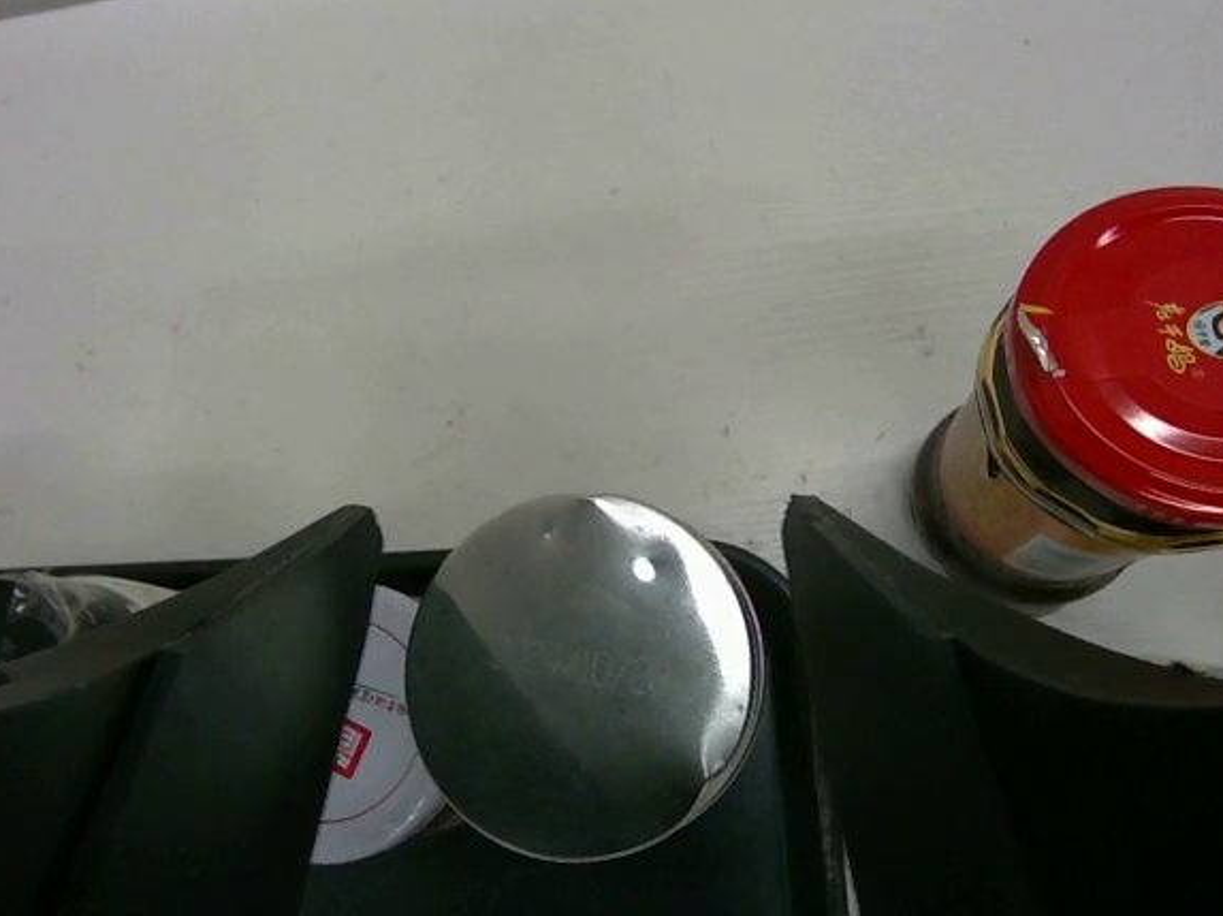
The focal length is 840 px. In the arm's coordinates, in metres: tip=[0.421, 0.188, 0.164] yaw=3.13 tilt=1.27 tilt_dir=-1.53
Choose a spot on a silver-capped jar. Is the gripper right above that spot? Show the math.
Silver-capped jar: pixel (588, 669)
Where the gripper would land: (579, 519)
Error right in the image: about 0.003 m
Error up in the image: about -0.026 m
Image right, in the arm's axes = (cos(yaw), sin(yaw)) = (cos(3.13), sin(3.13)) = (-1.000, 0.012)
Image up, in the arm's axes = (-sin(yaw), cos(yaw)) = (-0.012, -1.000)
Move = error right * image right + error up * image up = 0.003 * (-1.000, 0.012) + (-0.026) * (-0.012, -1.000) = (-0.003, 0.026) m
New position = tip + move = (0.421, 0.188) + (-0.003, 0.026) = (0.418, 0.214) m
Length of the move = sqrt((-0.003)^2 + 0.026^2) = 0.026 m
Lined up (within 0.02 m)? 0.026 >= 0.02, so no
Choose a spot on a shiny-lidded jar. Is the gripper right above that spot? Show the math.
Shiny-lidded jar: pixel (1119, 436)
Where the gripper would land: (579, 519)
Error right in the image: about 0.095 m
Error up in the image: about 0.011 m
Image right, in the arm's axes = (cos(yaw), sin(yaw)) = (cos(3.13), sin(3.13)) = (-1.000, 0.012)
Image up, in the arm's axes = (-sin(yaw), cos(yaw)) = (-0.012, -1.000)
Move = error right * image right + error up * image up = 0.095 * (-1.000, 0.012) + 0.011 * (-0.012, -1.000) = (-0.095, -0.010) m
New position = tip + move = (0.421, 0.188) + (-0.095, -0.010) = (0.326, 0.178) m
Length of the move = sqrt((-0.095)^2 + (-0.010)^2) = 0.096 m
Lined up (within 0.02 m)? 0.096 >= 0.02, so no
